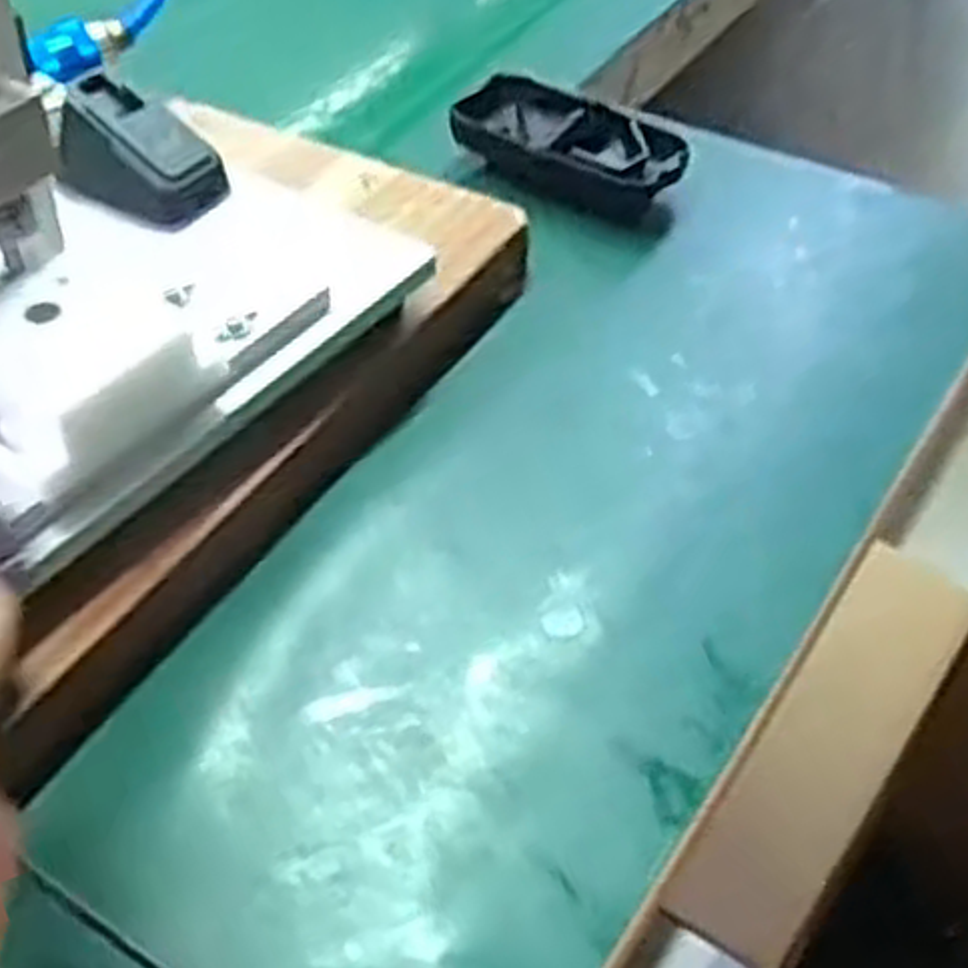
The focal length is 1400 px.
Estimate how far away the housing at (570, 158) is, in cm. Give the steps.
Endpoints: (451, 107), (677, 183)
Physical span ≈ 11.3 cm
Span in the image = √((677 − 451)² + (183 − 107)²) = 238 px
Distance from the camera = focal length × physical span ÷ span in the image = 1400 × 11.3 ÷ 238 = 66.5 cm
